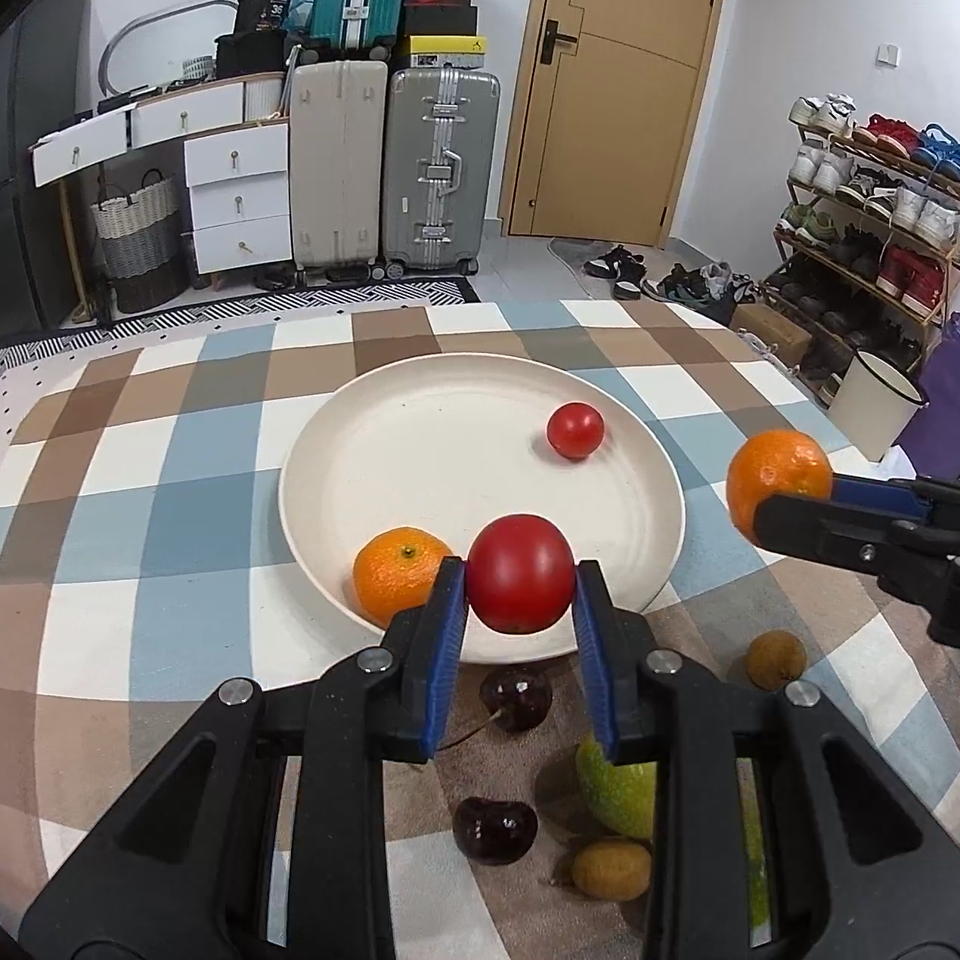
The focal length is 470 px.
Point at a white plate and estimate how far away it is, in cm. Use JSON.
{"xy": [397, 447], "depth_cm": 31.2}
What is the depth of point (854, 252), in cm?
137.9
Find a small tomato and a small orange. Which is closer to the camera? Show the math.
Small tomato: pixel (576, 429), depth ≈ 31.7 cm
Small orange: pixel (397, 579), depth ≈ 20.1 cm
Compare the depths: 20.1 < 31.7
Closer to the camera: small orange
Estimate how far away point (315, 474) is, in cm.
27.3
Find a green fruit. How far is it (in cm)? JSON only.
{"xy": [620, 791], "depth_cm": 13.9}
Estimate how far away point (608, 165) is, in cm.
221.5
